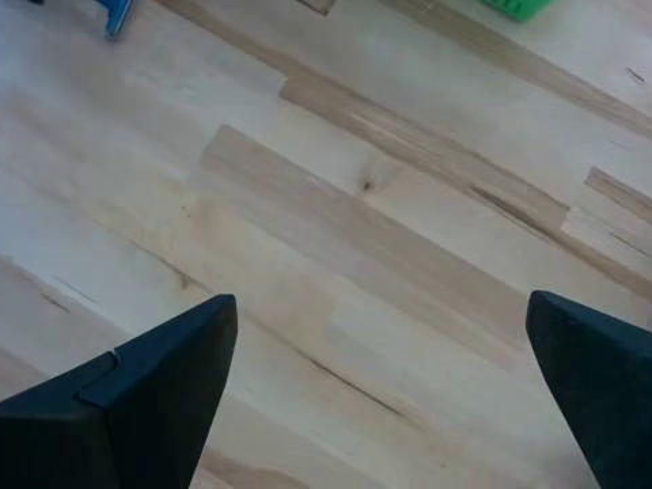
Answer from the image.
Question: Find the depth of the spot at pixel (x=637, y=125). Answer in mm. Return JSON.
Answer: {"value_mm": 255}

Question: Measure the spot at pixel (x=478, y=33) to the spot at pixel (x=484, y=276), straight line. Answer in mm. Return JSON.
Answer: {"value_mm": 148}

Question: What is the distance between the spot at pixel (x=34, y=84) and the spot at pixel (x=322, y=469), measured point to point, in mm? Return JSON.
Answer: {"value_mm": 286}

Question: depth from camera for the spot at pixel (x=478, y=33)
Answer in mm. Return JSON.
Answer: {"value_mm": 264}

